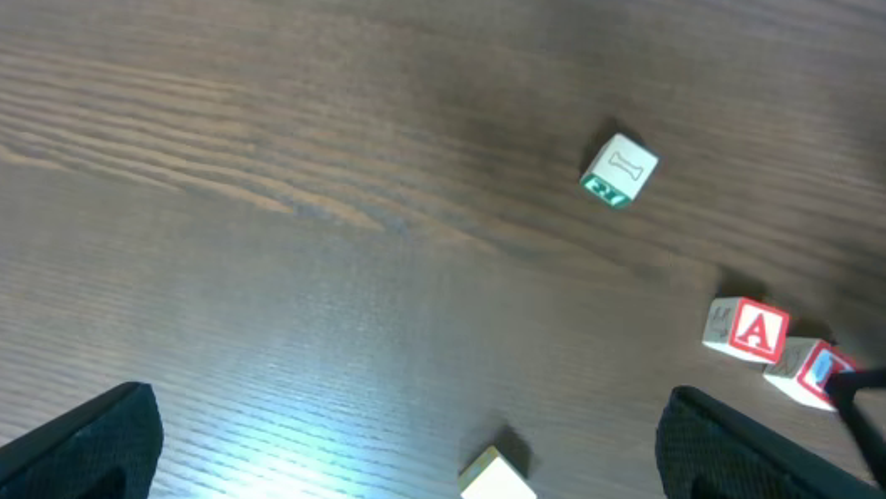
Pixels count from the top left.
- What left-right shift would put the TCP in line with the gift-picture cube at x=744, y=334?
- Right 19.3 cm.
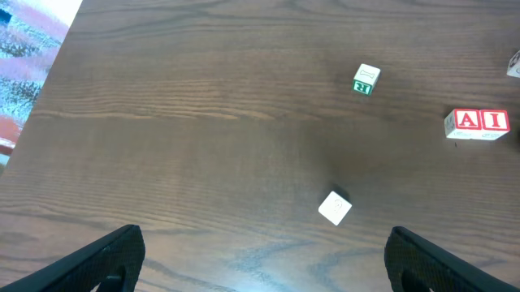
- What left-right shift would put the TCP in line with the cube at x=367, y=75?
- Right 15.4 cm.
